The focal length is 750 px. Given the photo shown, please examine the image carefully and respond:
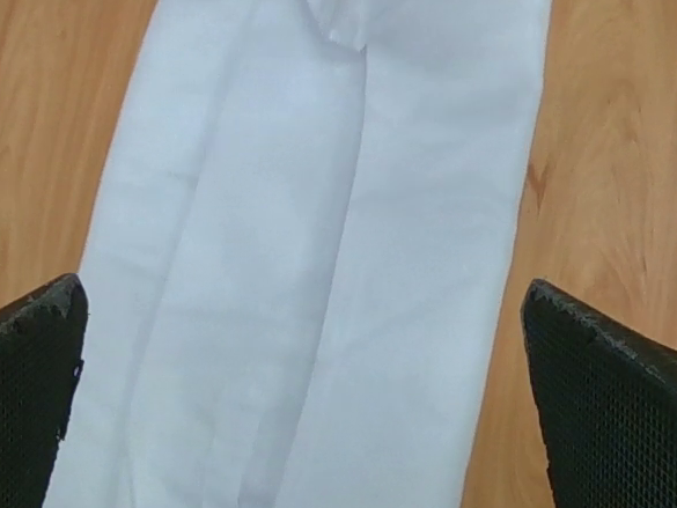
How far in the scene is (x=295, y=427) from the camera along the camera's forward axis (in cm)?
41.2

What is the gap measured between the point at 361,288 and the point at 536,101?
0.451 feet

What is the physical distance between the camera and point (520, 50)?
1.341ft

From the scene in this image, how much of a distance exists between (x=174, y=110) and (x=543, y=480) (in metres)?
0.296

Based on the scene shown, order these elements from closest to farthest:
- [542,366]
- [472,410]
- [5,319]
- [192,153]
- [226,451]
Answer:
1. [5,319]
2. [542,366]
3. [472,410]
4. [226,451]
5. [192,153]

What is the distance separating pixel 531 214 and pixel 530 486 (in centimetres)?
13.9

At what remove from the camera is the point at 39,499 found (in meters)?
0.124

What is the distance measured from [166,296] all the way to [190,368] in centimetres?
4.5

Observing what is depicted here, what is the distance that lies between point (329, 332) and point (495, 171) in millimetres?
124

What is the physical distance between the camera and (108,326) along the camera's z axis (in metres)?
0.449

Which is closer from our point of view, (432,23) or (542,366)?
(542,366)

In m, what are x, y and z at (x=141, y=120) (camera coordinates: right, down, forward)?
(-0.123, -0.083, 0.458)

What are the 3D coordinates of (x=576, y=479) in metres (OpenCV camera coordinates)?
(0.038, 0.036, 0.123)

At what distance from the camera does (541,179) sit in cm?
40.6

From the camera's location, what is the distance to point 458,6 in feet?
1.407

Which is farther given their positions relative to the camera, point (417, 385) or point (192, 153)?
point (192, 153)

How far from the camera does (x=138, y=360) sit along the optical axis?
44.3cm

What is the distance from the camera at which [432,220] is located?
0.409m

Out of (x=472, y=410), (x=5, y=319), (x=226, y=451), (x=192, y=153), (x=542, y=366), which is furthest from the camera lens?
(x=192, y=153)

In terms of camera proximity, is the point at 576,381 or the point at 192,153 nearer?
the point at 576,381

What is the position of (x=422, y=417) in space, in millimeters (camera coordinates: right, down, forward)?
(41, 80, 379)

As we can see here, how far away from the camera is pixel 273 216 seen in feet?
1.423

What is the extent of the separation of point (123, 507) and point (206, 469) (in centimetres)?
5.6
